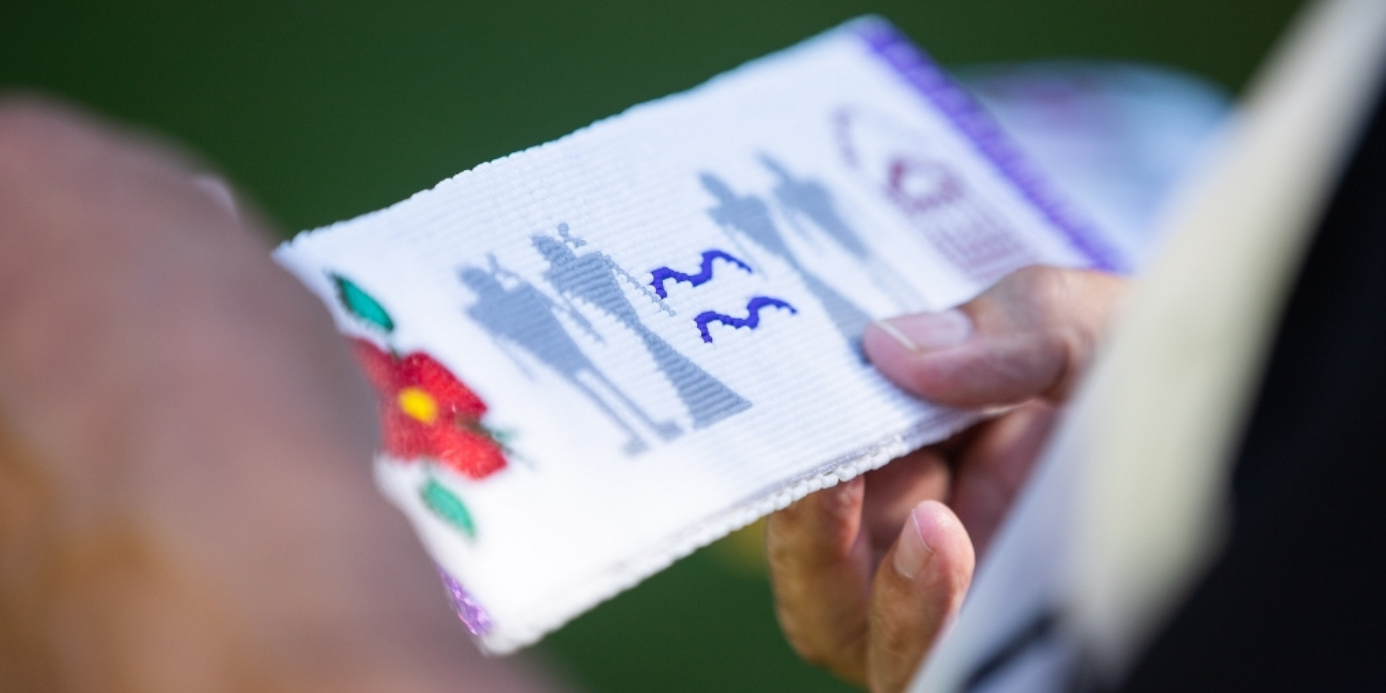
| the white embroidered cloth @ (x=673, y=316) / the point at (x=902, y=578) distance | 8.8 centimeters |
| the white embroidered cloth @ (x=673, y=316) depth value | 42.0 centimeters |
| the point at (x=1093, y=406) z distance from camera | 36.6 centimeters |
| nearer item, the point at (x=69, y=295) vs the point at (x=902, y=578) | the point at (x=69, y=295) |
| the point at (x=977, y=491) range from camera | 51.8 centimeters |
